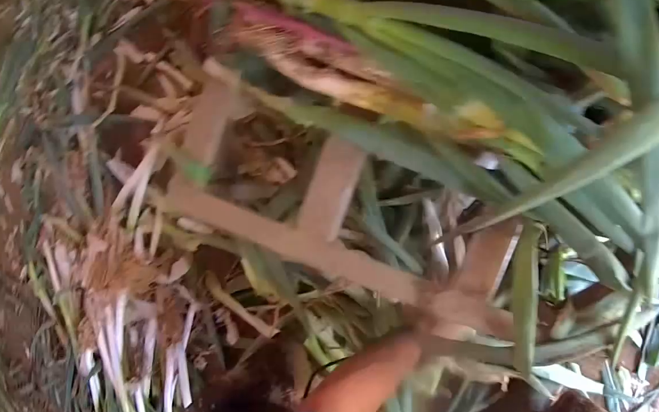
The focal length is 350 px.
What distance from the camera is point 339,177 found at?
0.340 metres

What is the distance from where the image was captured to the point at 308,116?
0.350 m

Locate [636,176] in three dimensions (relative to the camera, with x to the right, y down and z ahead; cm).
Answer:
(19.9, -2.8, 16.7)

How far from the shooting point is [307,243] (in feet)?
1.144

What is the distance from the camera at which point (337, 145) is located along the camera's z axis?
1.111ft

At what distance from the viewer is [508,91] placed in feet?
0.739

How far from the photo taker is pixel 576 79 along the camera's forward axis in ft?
0.681

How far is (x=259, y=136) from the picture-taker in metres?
0.677

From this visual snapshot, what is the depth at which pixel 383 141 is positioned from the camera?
321 mm

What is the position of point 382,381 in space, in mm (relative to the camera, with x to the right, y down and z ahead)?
(55, 201, 364)

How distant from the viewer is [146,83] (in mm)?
770

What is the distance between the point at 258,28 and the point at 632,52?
1.053ft

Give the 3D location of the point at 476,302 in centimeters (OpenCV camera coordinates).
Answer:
(14.1, 9.3, 31.0)

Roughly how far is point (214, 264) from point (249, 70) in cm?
49.6
